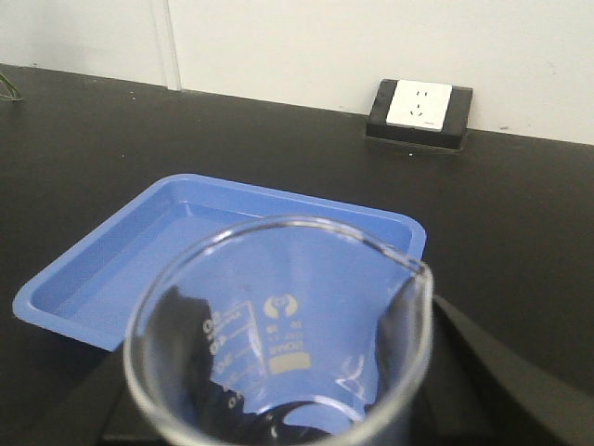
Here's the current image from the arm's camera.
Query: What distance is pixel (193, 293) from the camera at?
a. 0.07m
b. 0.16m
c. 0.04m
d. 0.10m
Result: d
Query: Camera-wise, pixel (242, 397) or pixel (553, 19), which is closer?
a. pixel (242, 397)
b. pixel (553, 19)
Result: a
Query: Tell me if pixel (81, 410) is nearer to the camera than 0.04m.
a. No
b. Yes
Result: a
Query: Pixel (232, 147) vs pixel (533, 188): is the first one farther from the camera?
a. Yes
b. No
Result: a
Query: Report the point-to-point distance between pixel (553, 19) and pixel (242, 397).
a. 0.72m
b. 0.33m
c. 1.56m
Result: a
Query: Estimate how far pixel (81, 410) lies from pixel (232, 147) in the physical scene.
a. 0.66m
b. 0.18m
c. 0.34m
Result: a
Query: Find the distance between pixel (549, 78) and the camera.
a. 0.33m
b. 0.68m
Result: b
